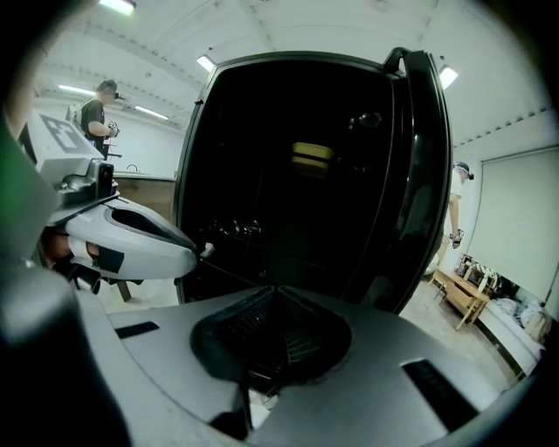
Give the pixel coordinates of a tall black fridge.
(307, 166)

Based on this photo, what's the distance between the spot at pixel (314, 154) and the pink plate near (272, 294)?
There isn't a pink plate in this view.

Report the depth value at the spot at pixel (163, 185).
The spot at pixel (163, 185) sits about 25.1 in away.

